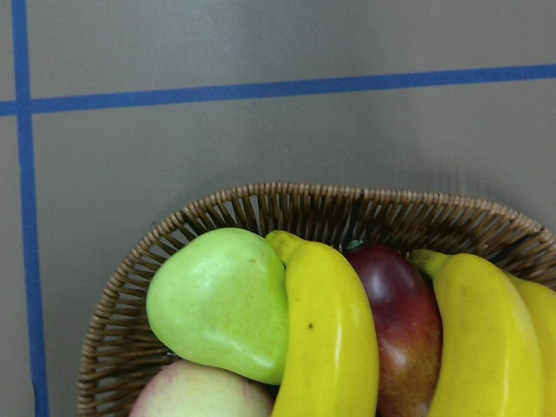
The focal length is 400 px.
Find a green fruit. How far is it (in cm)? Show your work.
Location: (217, 303)
Edges: (205, 364), (245, 230)
Apparent span = √((245 − 205)² + (364 − 230)²) = 140 px
True span ≈ 7.1 cm
Depth = focal length × true span ÷ apparent span = 400 × 7.1 ÷ 140 = 20.3 cm
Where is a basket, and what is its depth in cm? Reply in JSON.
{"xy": [122, 354], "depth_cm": 24.0}
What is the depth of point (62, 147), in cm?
26.7
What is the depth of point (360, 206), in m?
0.24
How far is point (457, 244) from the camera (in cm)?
25.7
